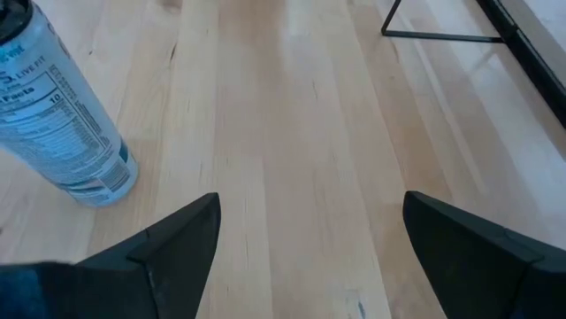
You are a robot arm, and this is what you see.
[INFO] estimated depth of the spot at pixel x=402, y=75 (cm): 37.0
[INFO] estimated depth of the spot at pixel x=74, y=56 (cm): 31.7
[INFO] estimated depth of the spot at pixel x=400, y=19 (cm): 43.6
[INFO] estimated depth of the spot at pixel x=517, y=258 (cm): 6.1
